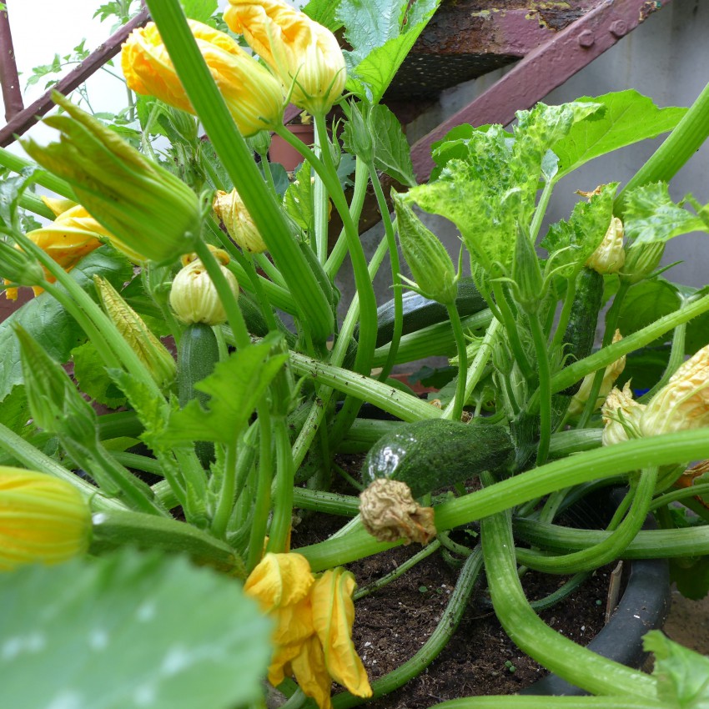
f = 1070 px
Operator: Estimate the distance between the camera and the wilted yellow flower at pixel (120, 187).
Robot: 0.628 m
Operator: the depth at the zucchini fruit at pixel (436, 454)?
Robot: 0.802 m
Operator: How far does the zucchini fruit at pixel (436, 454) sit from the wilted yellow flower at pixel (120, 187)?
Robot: 0.316 m
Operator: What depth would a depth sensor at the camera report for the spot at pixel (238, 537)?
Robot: 0.767 m
